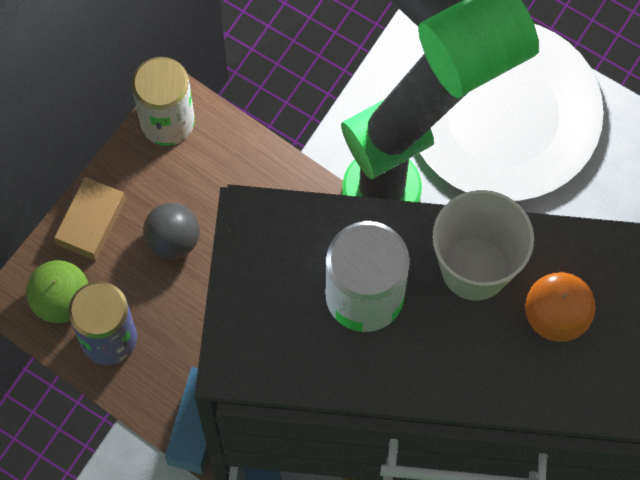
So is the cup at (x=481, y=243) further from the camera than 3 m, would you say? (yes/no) no
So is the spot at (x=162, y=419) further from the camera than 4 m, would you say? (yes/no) no
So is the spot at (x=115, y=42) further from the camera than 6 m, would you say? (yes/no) no
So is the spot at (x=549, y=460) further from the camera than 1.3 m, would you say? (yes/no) yes
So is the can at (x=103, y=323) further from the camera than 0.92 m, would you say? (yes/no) yes
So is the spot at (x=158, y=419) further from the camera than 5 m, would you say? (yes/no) no
